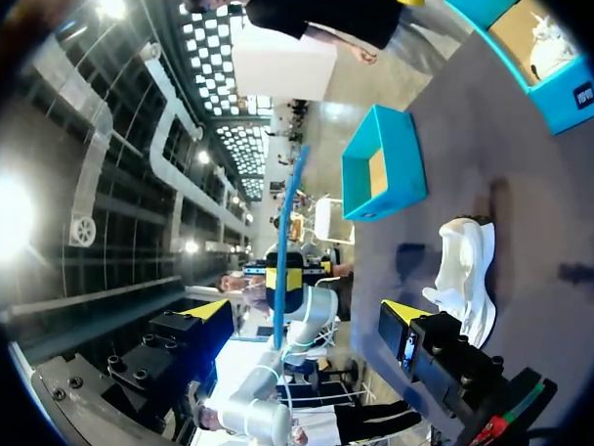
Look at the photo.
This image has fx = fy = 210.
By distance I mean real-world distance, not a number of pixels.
Between point column 345, row 229 and point column 330, row 360, the distance is 2.83m.
Between point column 408, row 178 and point column 320, row 236, the distance is 1.73m.
Between point column 213, row 163 and point column 405, row 289, the distance is 8.28m.
Along the camera's viewing axis, point column 330, row 360 is 3.53m out.
Subtracting the depth of point column 424, row 130 from that of point column 345, row 229 gives 2.39m.
